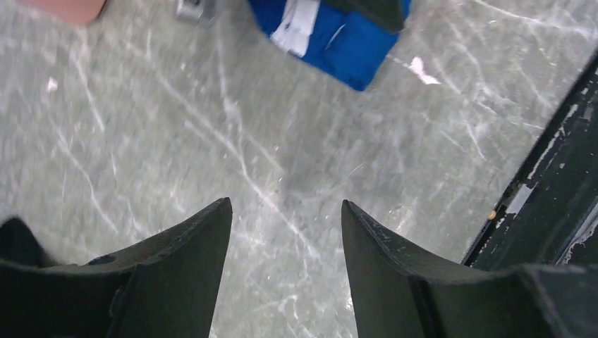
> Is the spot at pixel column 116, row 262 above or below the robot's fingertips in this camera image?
The spot at pixel column 116, row 262 appears below the robot's fingertips in the camera image.
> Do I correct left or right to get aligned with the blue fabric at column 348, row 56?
In this image, the blue fabric sits on the gripper's right.
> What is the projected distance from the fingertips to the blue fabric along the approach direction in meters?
Along the gripper's pointing direction, the blue fabric lies ahead of the fingertips by 0.155 metres.
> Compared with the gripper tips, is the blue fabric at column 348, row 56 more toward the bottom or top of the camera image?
The blue fabric at column 348, row 56 is closer to the top edge than the gripper tips.
